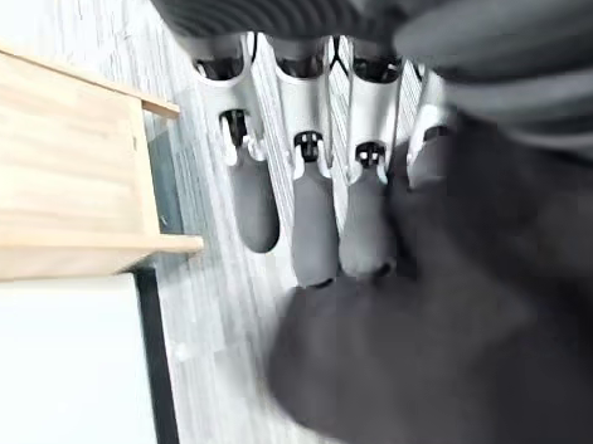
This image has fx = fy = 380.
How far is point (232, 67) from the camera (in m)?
0.10
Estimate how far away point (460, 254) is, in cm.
10.4
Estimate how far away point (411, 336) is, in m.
0.10
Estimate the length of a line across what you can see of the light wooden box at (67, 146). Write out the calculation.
True span ~ 41.8 cm
Opposite edges: (67, 68), (67, 276)
Span in pixels = 276 - 68 = 208 px
